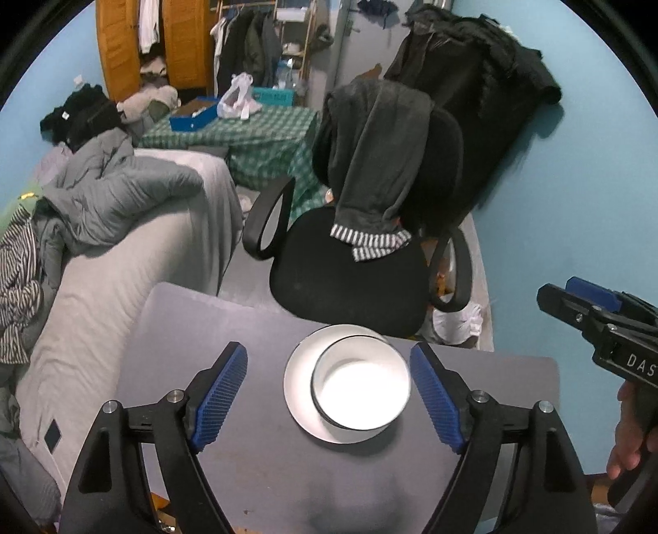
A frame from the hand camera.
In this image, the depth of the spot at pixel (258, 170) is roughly 130.1 cm.
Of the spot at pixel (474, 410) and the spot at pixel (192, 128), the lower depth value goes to the spot at pixel (474, 410).
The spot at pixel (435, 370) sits 9.0 cm from the camera.
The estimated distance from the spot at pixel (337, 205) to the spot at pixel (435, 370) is 74.7 cm.
